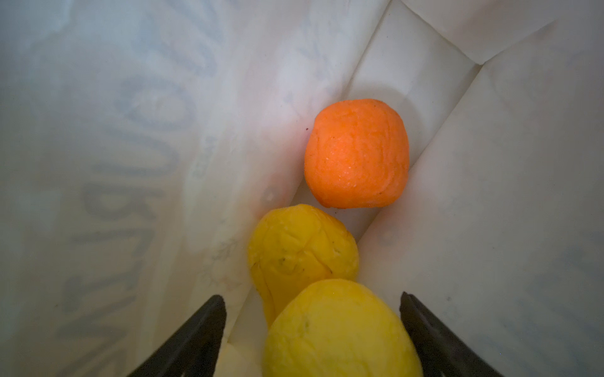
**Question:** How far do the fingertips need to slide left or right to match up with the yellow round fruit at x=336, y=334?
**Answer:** Right: 9 millimetres.

